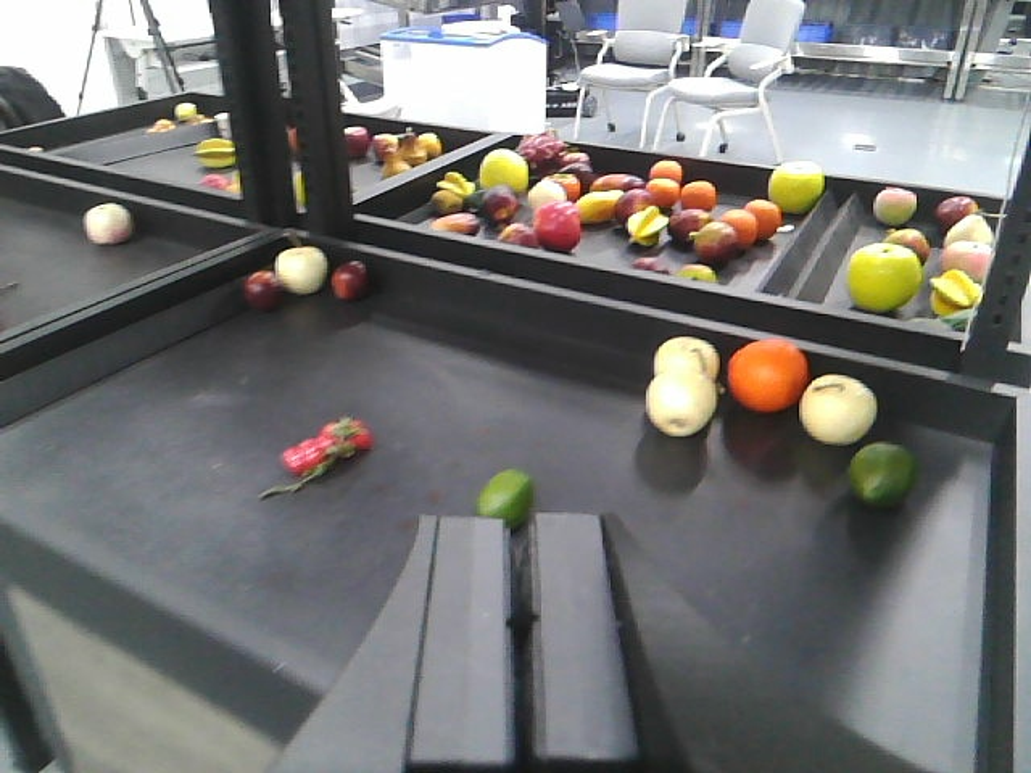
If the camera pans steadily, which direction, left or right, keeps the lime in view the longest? Right
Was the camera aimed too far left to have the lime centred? Yes
